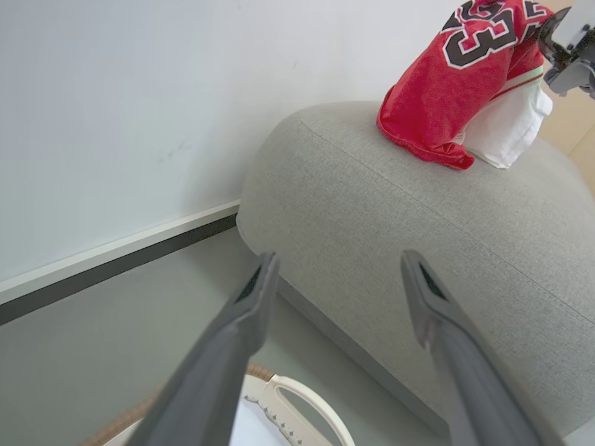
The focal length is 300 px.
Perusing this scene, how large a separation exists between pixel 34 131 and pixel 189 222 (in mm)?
274

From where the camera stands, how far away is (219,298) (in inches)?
21.35

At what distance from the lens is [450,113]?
0.34m

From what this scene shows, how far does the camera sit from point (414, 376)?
1.215 ft

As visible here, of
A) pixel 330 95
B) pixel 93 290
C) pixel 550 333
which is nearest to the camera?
pixel 550 333

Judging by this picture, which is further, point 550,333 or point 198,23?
point 198,23

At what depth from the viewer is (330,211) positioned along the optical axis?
0.38 m

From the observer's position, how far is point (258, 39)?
46.3 centimetres

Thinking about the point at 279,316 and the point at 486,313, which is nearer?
the point at 486,313

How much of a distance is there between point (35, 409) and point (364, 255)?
418mm

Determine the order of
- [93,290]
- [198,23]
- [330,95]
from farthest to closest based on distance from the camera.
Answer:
1. [330,95]
2. [93,290]
3. [198,23]

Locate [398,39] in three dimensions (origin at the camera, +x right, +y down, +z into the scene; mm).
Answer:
(255, -464, 747)

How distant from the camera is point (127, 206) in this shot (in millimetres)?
469

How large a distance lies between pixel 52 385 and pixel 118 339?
0.285 ft

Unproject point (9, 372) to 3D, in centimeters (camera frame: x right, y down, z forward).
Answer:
(-34.3, 17.8, 36.9)

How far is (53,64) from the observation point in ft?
1.01

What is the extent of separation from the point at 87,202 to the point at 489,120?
1.803 feet

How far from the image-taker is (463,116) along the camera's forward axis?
13.64 inches

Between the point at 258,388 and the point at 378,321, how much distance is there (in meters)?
0.17

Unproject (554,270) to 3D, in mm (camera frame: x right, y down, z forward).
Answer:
(280, 51, 293)

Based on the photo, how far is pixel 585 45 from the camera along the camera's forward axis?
0.902 ft

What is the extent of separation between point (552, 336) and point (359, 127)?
336mm

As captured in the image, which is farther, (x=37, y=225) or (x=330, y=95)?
(x=330, y=95)
